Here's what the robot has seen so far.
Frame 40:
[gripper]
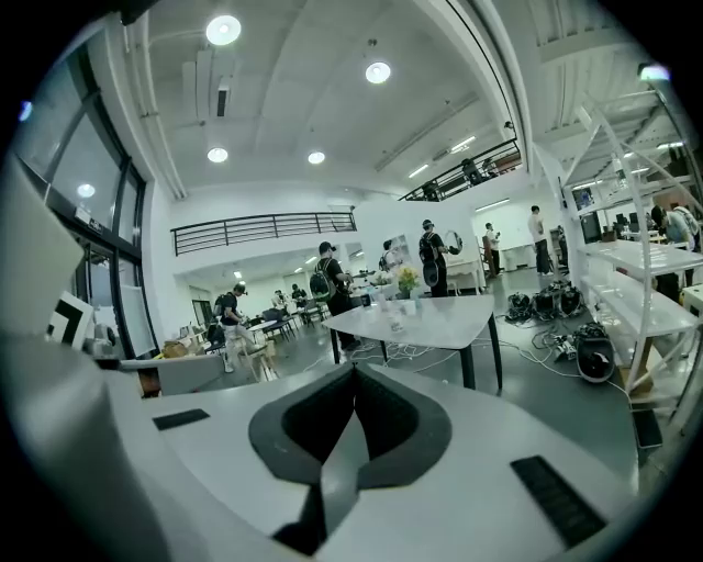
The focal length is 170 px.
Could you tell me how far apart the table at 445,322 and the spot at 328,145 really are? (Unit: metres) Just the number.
6.42
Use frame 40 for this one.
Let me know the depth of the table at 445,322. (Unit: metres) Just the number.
0.71
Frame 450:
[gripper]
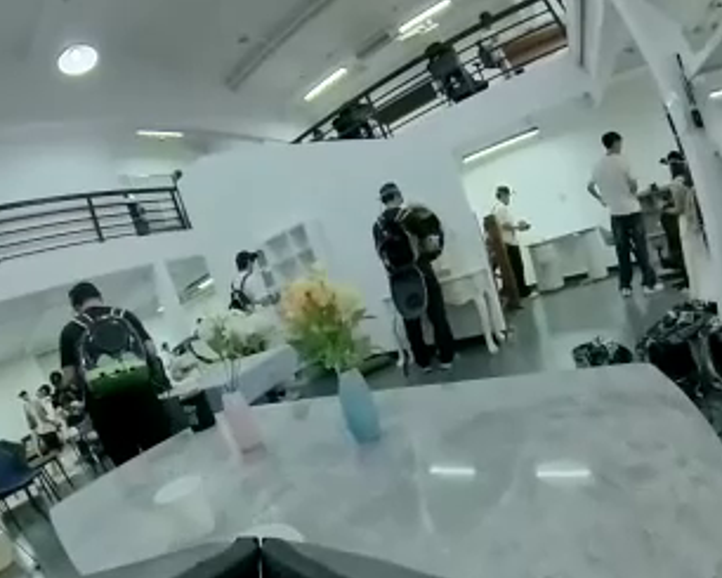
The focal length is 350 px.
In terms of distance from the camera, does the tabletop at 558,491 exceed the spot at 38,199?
No.
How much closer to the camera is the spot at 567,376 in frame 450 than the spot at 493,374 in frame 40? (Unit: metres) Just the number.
0.47
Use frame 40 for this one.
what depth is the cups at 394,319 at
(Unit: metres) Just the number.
0.76
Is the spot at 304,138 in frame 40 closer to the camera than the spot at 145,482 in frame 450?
No.
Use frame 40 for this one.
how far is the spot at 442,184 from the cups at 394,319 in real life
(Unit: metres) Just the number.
6.24
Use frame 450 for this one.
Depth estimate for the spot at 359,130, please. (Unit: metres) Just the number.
5.75
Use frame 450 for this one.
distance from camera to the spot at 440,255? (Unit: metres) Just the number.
3.81
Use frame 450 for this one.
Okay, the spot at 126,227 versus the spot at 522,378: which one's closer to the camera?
spot at 522,378
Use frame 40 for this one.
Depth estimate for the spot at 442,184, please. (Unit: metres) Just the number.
4.94
